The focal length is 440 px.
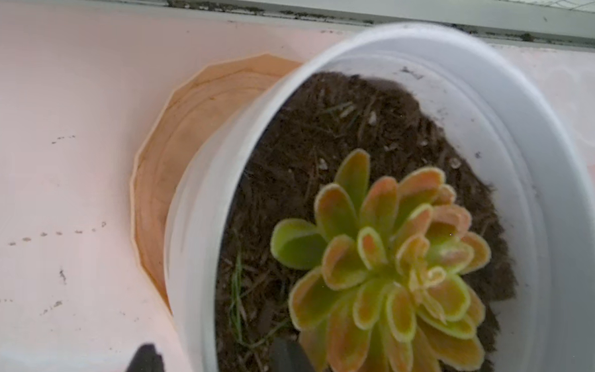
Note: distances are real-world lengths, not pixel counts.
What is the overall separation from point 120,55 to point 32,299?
0.108 meters

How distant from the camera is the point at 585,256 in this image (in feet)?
0.531

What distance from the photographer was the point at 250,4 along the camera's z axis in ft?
0.795

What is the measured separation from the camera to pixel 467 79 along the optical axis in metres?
0.151

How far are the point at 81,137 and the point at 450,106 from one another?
151 mm

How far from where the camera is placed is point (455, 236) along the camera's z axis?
0.440 feet

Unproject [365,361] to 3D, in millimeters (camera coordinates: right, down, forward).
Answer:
(15, 40, 124)

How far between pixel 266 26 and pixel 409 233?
0.509ft

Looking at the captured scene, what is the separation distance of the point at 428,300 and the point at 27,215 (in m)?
0.155

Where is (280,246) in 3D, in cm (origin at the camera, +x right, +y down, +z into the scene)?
(-0.5, 1.4, 12.0)

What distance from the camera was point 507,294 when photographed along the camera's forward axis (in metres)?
0.172

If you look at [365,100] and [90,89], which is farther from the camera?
[90,89]

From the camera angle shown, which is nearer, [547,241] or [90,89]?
[547,241]

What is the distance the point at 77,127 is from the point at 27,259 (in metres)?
0.056

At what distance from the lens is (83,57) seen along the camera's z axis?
18.8cm

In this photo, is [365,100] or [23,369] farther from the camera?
[23,369]

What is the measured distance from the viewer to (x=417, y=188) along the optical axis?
0.133m

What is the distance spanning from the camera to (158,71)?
0.207 m

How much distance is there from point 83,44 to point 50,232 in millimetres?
81

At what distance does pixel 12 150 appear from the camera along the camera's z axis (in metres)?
0.172

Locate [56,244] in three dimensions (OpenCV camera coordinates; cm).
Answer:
(-10.4, 2.4, 18.2)
